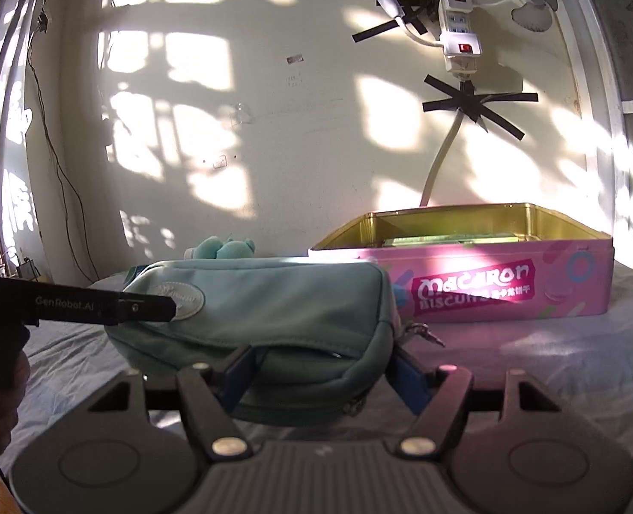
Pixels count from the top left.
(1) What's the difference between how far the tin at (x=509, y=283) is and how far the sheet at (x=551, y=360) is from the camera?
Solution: 6.0 cm
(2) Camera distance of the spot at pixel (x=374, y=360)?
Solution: 11.8 cm
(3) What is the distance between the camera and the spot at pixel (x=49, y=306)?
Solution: 12.1 cm
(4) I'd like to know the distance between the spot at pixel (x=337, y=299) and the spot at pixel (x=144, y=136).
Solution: 75.9 cm
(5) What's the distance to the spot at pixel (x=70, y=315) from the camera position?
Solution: 13.4 cm
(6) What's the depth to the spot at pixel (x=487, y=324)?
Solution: 25.3 cm
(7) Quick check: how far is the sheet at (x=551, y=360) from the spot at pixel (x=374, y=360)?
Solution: 17.0 cm
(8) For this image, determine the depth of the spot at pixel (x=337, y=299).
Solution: 14.4 cm
